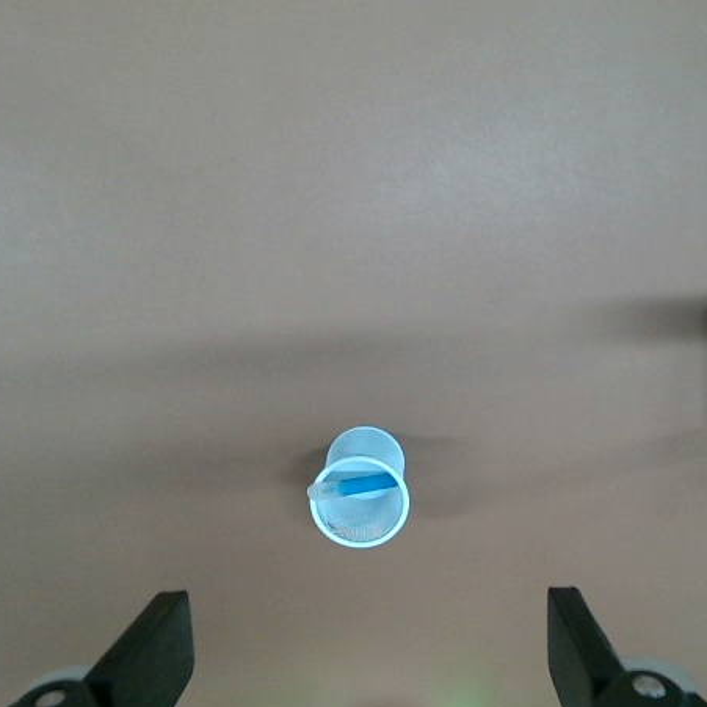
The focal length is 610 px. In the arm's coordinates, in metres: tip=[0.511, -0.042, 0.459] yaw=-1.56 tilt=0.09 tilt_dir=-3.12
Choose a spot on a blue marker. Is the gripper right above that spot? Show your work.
Blue marker: at (361, 485)
Where the gripper would land: (393, 346)
Gap right in the picture ≈ -0.032 m
Gap up in the picture ≈ -0.124 m
Picture right, in the arm's axes = (cos(yaw), sin(yaw)) = (cos(-1.56), sin(-1.56)) = (0.011, -1.000)
Picture up, in the arm's axes = (-sin(yaw), cos(yaw)) = (1.000, 0.011)
Move = gap right × picture right + gap up × picture up = -0.032 × (0.011, -1.000) + (-0.124) × (1.000, 0.011) = (-0.124, 0.031) m
New position = tip + move = (0.511, -0.042) + (-0.124, 0.031) = (0.387, -0.011) m
Distance to move = √((-0.124)² + 0.031²) = 0.128 m
Lined up (within 0.02 m)? 0.128 ≥ 0.02, so no
